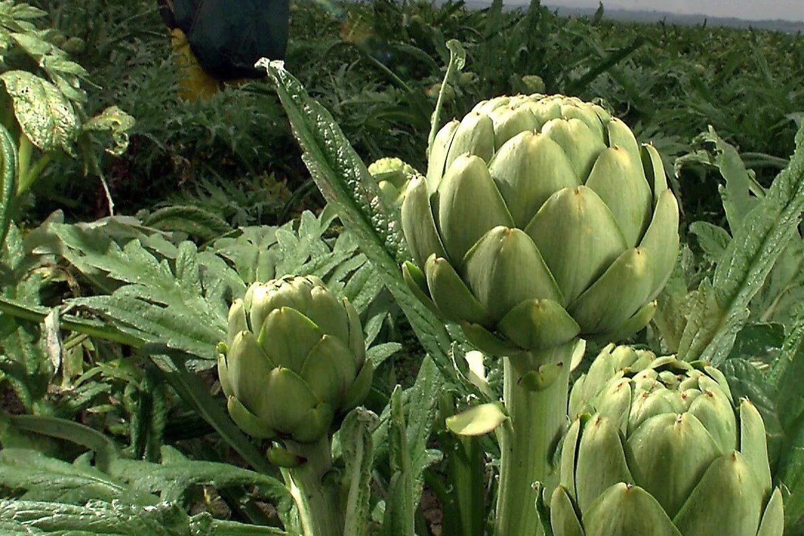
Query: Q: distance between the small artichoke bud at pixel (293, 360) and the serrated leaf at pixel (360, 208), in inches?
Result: 3.1 inches
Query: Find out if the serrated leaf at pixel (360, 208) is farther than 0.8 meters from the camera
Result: nope
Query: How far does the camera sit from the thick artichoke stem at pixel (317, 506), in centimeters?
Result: 49.8 centimeters
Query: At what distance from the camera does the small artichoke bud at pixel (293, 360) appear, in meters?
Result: 0.489 meters
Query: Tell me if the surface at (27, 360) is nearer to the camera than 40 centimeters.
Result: nope
